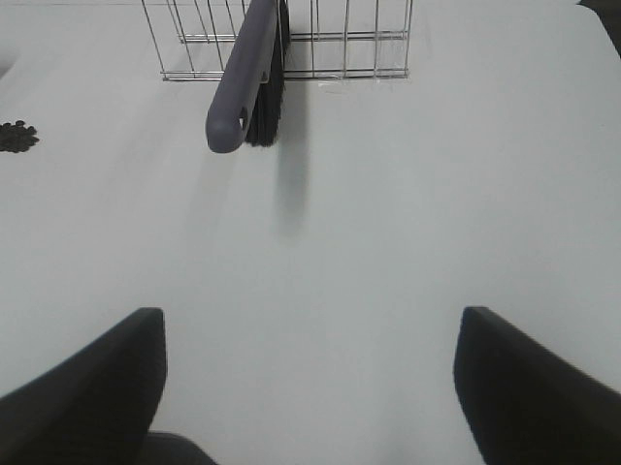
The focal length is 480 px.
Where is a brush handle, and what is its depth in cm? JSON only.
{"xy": [229, 115], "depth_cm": 35.5}
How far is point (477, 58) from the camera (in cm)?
59.3
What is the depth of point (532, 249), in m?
0.430
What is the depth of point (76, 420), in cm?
7.8
